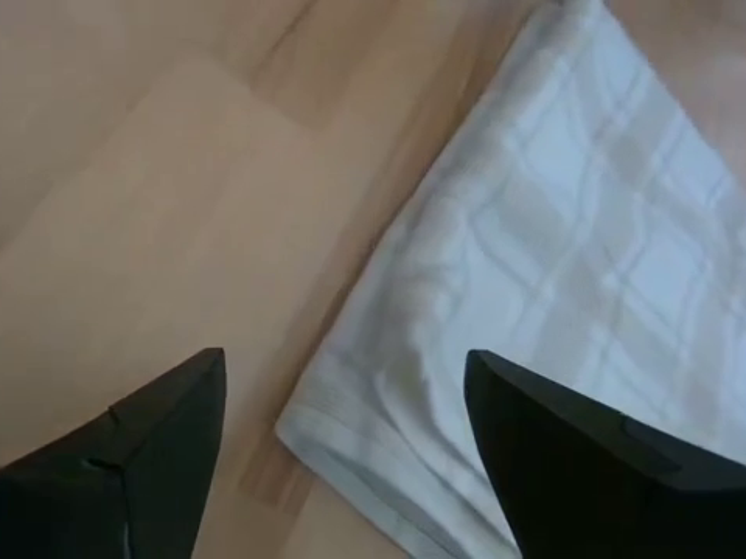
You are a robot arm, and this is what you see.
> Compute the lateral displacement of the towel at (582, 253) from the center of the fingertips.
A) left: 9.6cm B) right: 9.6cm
B
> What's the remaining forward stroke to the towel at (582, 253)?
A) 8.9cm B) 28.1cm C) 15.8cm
A
